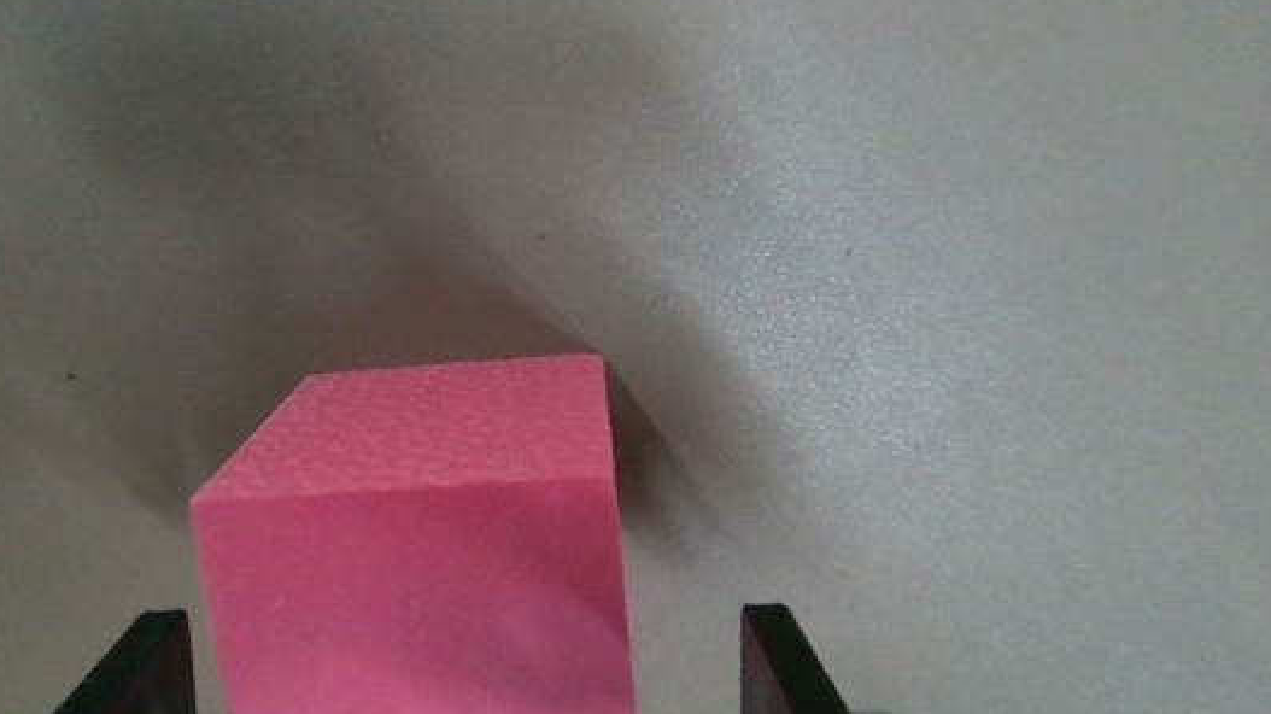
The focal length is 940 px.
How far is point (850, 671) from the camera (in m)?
0.190
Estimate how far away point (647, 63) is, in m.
0.172
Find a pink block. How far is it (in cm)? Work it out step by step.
Location: (411, 546)
Endpoints: (215, 636), (623, 598)
Span in pixels = sqrt((623 - 215)**2 + (636 - 598)**2) = 410 px
Actual span ~ 5.4 cm
Depth = focal length * actual span / span in pixels = 940 * 5.4 / 410 = 12.4 cm
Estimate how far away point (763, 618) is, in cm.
14.1
